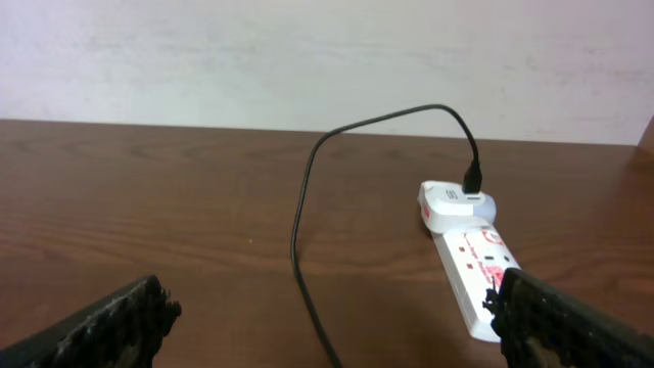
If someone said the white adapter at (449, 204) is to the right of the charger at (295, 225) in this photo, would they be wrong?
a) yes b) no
b) no

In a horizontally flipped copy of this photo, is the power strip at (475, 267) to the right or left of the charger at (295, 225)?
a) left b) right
a) left

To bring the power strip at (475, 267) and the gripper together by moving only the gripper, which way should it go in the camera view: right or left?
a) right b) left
a) right

